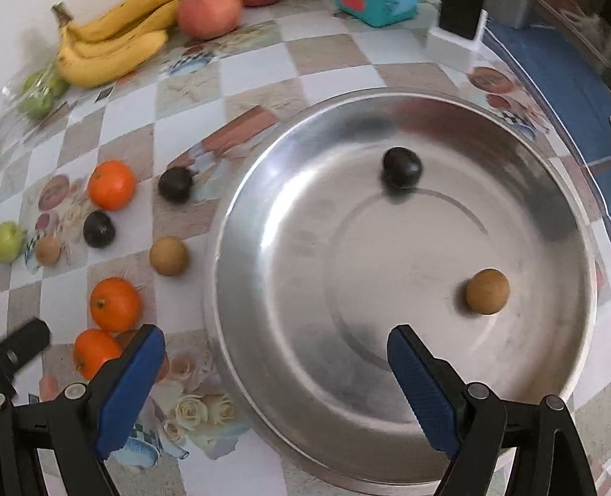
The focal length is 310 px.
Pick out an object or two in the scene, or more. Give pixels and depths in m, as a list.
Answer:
- steel bowl [255, 311]: 0.166 m
- dark plum [401, 167]: 0.176 m
- small brown fruit [488, 290]: 0.145 m

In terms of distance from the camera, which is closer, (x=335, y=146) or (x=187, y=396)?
(x=187, y=396)

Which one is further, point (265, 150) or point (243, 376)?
point (265, 150)

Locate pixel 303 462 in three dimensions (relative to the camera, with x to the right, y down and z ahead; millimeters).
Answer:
(1, 99, 116)

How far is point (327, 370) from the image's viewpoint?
0.526ft

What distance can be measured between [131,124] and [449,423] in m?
0.313

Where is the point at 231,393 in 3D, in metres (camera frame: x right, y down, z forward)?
(-0.034, 0.070, 0.132)

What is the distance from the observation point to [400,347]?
4.17 inches

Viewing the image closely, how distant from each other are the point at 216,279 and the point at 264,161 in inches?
2.90

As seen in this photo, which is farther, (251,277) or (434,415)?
(251,277)

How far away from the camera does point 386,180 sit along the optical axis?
193 mm

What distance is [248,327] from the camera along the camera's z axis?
15.7 cm

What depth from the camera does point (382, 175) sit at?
19.5 centimetres

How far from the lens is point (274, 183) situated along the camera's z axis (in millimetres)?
182

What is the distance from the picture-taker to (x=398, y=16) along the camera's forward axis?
24.4cm

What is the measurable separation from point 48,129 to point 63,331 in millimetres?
273

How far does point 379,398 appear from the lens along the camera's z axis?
15.3 cm

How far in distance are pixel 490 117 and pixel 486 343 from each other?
0.144 metres
